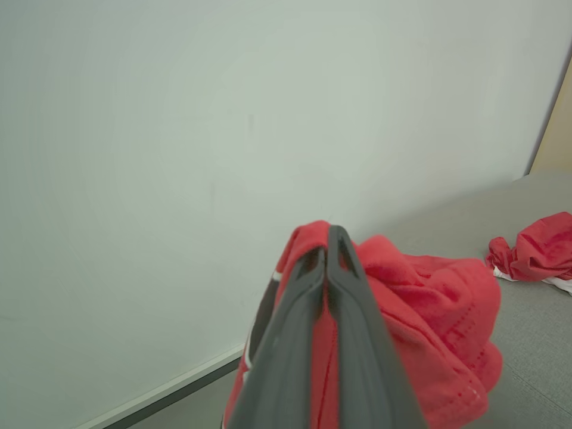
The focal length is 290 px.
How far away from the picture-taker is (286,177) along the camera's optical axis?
58.5 centimetres

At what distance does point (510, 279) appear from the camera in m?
0.472

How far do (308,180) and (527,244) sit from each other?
42.3cm

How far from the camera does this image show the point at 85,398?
0.555 m

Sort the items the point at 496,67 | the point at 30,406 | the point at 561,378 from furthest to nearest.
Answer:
the point at 496,67, the point at 30,406, the point at 561,378

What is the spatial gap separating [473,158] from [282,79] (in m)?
0.811

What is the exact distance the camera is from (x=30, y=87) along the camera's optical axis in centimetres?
35.0

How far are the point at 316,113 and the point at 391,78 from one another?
20.9 centimetres

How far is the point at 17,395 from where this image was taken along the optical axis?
1.602ft

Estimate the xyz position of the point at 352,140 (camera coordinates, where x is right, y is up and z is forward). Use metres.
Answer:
(0.148, 0.164, 0.634)

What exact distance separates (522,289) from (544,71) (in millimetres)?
1044

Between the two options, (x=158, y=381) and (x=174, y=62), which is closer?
(x=174, y=62)

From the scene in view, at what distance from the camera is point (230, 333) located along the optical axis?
2.242 ft

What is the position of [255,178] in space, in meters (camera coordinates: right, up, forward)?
(-0.055, 0.067, 0.550)

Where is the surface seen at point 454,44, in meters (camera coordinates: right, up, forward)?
(0.420, 0.427, 0.666)

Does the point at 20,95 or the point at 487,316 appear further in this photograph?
the point at 20,95

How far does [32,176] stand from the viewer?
1.267 ft

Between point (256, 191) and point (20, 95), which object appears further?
point (256, 191)

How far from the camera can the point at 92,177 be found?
16.54 inches

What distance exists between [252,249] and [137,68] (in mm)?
368

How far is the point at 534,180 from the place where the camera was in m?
0.881

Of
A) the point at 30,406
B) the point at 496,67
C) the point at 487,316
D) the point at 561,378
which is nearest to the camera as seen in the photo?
the point at 487,316

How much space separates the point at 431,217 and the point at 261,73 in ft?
1.714
